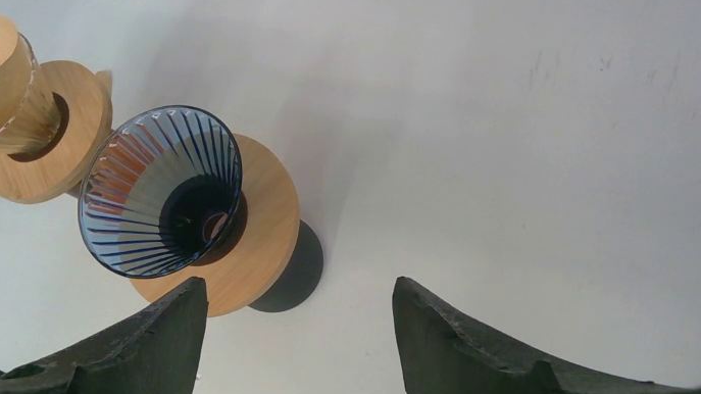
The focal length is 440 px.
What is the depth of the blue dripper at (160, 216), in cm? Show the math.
Real size ≈ 9.2 cm
Endpoints: (160, 108), (160, 276)
Size in the image = 276 − 108 = 168 px
Distance = focal length × real size / size in the image = 440 × 9.2 / 168 = 24.1 cm
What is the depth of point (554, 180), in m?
0.36
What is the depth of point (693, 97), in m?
0.35
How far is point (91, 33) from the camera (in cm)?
55.9
